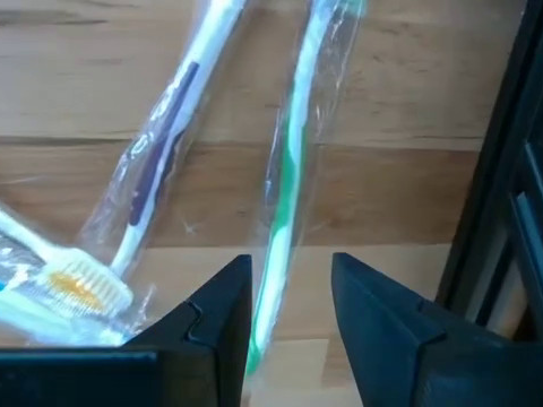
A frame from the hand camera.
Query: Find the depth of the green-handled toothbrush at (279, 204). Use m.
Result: 0.146
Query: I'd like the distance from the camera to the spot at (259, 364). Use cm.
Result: 18.3
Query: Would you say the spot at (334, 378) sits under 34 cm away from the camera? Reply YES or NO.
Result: YES
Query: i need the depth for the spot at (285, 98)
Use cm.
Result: 13.0
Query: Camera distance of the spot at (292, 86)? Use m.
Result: 0.129
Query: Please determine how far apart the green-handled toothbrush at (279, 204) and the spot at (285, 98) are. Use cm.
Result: 4.0
